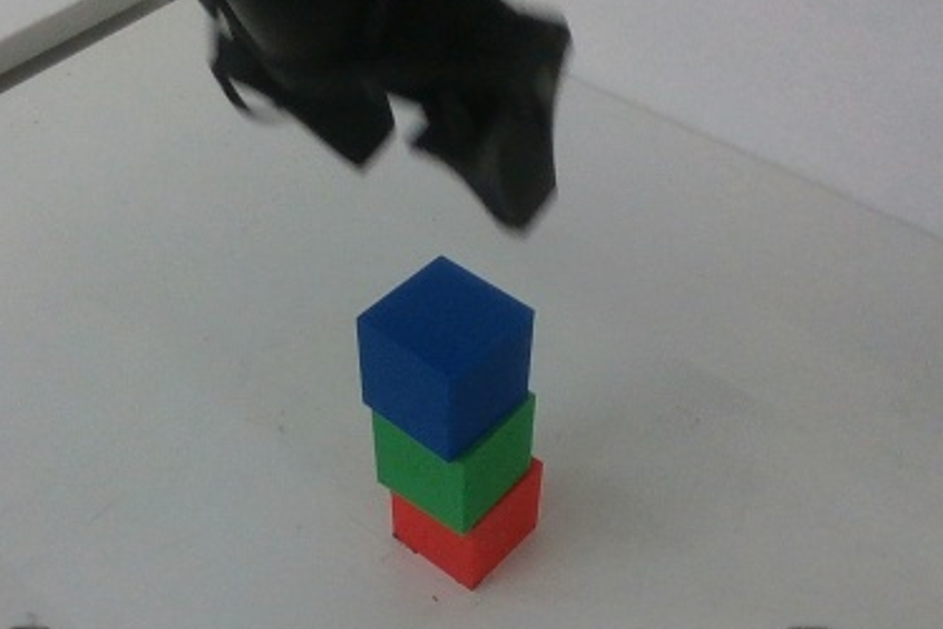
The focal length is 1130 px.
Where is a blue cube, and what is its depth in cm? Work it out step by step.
Location: (443, 335)
Opposite edges: (373, 305), (516, 404)
Size in the image = sqrt((516 - 373)^2 + (404 - 305)^2) = 174 px
Real size ≈ 7.1 cm
Depth = focal length * real size / size in the image = 1130 * 7.1 / 174 = 46.1 cm
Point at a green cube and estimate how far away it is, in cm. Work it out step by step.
Location: (456, 489)
Opposite edges: (378, 477), (528, 460)
Size in the image = sqrt((528 - 378)^2 + (477 - 460)^2) = 151 px
Real size ≈ 6.7 cm
Depth = focal length * real size / size in the image = 1130 * 6.7 / 151 = 50.1 cm
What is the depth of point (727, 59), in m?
0.697
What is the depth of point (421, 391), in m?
0.441
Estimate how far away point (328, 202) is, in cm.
72.5
